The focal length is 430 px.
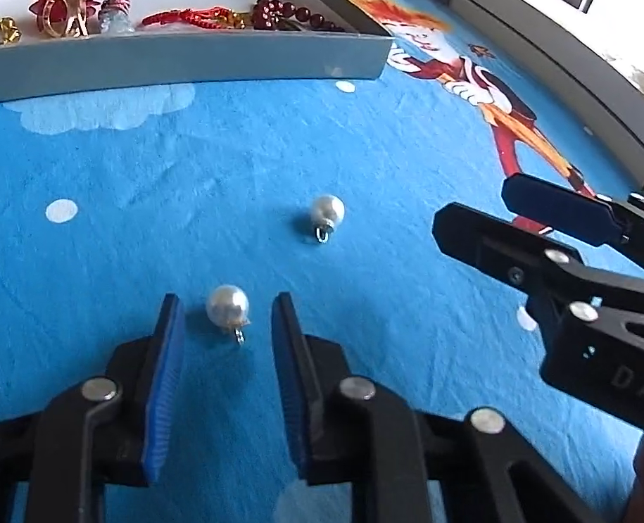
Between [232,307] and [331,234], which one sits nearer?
[232,307]

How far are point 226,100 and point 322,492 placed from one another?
0.620ft

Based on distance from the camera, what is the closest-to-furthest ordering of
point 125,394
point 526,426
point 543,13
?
1. point 125,394
2. point 526,426
3. point 543,13

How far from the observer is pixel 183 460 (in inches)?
4.36

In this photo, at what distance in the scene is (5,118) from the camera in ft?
0.518

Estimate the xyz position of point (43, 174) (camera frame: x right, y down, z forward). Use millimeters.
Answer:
(-113, -34, 149)

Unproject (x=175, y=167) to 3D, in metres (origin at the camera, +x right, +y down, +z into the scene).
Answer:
(-0.062, -0.040, 0.174)

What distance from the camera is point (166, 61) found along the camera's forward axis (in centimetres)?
19.4

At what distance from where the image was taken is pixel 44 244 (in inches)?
5.21

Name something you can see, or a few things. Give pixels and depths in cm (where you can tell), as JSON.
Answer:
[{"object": "red beaded bracelet", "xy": [293, 14]}, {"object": "grey tray", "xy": [146, 70], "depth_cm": 19.3}]

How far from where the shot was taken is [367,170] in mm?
212

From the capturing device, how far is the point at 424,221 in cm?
20.2

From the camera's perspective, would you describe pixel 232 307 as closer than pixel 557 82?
Yes

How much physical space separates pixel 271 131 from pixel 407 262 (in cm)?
9.2

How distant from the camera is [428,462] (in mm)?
76

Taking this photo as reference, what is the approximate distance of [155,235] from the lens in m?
0.151

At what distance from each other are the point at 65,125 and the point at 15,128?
25 mm

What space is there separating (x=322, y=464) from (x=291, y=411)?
1.8 cm
